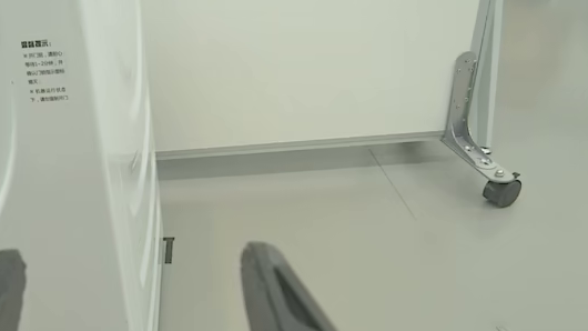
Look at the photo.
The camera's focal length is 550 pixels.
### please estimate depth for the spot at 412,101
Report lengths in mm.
1135mm

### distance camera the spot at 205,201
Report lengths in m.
1.055m

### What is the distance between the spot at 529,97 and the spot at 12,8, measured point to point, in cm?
138.7cm

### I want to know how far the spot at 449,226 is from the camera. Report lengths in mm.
1006mm

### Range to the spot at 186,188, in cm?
109.3cm

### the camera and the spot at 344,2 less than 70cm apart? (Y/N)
N

